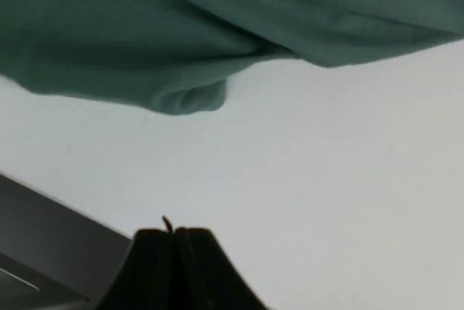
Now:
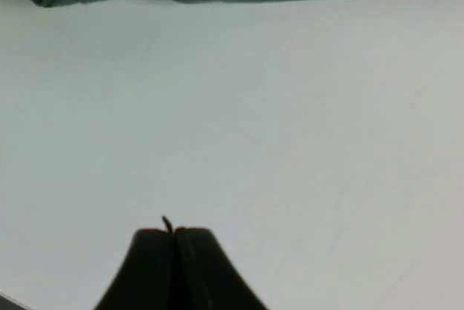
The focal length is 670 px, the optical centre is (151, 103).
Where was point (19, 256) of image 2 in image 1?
[2, 126]
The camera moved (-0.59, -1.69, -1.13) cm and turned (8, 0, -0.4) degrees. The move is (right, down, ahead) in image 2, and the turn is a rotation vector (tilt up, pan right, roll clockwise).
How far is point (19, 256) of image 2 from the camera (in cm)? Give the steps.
Match in image 1: (2, 126)
Lens distortion: small
With the camera's turn undone = (2, 126) rotated by (-8, 0, 0.4) degrees = (-1, 220)
Disparity in y = 220 - 256 = -36 px
Pixels from centre = 220 - 103 = 117 px
Depth = (focal length × move down - pixels from centre × move ahead) / disparity = (670 × (-1.69) - 117 × (-1.13)) / (-36) = (-1132.3 - (-132.21)) / (-36) = -1000.09 / (-36) = 27.8 cm
